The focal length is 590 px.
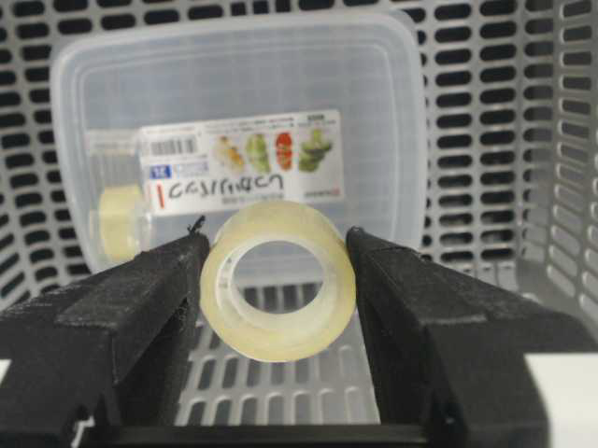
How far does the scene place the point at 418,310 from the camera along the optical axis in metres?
0.100

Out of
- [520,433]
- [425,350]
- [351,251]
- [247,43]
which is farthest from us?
[247,43]

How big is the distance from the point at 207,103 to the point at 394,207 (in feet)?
0.406

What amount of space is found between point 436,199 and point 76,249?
0.259 meters

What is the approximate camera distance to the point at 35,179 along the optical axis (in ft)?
1.354

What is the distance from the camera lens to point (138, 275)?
0.121m

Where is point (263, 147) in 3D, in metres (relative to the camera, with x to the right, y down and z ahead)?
(-0.014, -0.042, 0.341)

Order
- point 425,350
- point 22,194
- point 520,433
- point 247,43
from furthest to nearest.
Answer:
point 22,194 → point 247,43 → point 425,350 → point 520,433

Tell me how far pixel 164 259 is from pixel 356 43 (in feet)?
0.742

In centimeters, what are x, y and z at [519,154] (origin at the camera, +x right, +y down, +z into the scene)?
(15.8, -4.5, 40.6)

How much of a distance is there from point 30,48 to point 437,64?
26.7cm

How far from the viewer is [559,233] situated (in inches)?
15.31

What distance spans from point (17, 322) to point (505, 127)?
367 mm

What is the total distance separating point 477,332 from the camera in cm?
9.1

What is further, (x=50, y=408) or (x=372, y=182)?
(x=372, y=182)

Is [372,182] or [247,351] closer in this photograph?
[247,351]

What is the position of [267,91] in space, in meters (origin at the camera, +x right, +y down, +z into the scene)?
(-0.011, -0.072, 0.332)

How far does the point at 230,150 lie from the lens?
34.2cm

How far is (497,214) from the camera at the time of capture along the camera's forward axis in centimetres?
42.6

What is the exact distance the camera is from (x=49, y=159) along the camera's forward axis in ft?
1.346

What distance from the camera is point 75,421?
0.283 feet

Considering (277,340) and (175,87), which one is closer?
(277,340)

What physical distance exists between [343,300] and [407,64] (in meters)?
0.212
